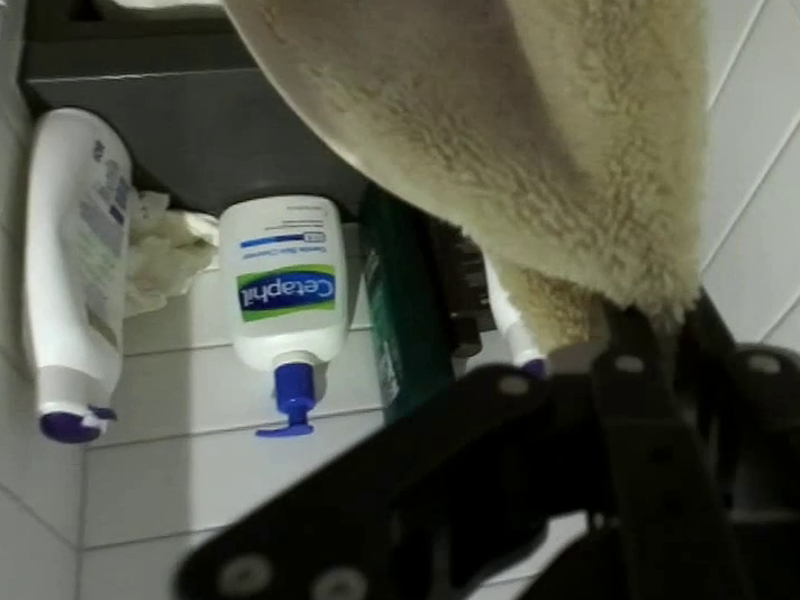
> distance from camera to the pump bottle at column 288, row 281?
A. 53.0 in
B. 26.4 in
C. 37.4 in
B
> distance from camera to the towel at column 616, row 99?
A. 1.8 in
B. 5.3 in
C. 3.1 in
B
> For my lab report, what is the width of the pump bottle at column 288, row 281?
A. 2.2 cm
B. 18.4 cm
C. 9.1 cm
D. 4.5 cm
C
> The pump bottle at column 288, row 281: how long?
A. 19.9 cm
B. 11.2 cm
A
